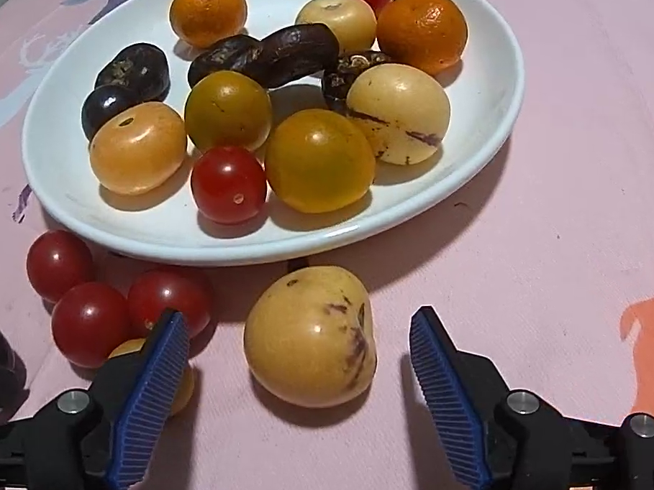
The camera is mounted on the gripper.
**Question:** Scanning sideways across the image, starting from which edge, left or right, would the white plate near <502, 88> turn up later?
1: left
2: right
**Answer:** 1

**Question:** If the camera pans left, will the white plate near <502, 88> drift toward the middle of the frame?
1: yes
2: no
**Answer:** 2

